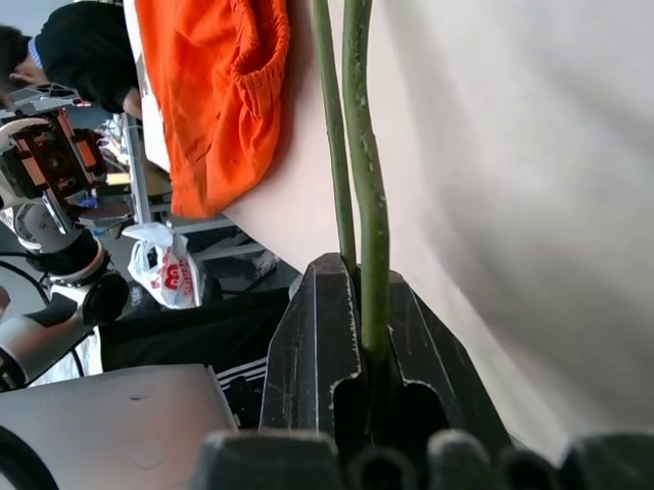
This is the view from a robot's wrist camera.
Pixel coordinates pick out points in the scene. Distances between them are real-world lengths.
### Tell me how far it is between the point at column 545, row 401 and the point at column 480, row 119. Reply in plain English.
approx 8.0 centimeters

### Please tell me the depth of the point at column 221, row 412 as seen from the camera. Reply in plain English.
Depth: 30.8 centimeters.

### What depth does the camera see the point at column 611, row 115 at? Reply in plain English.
Roughly 8.3 centimeters from the viewpoint.

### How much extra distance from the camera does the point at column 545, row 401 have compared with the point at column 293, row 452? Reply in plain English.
Roughly 6.5 centimeters.

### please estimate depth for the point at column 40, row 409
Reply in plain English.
About 29.2 centimeters.

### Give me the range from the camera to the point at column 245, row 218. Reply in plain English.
Estimated at 29.2 centimeters.

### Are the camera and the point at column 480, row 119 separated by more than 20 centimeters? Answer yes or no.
No.

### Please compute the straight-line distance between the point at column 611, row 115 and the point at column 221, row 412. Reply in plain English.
They're about 30.8 centimeters apart.

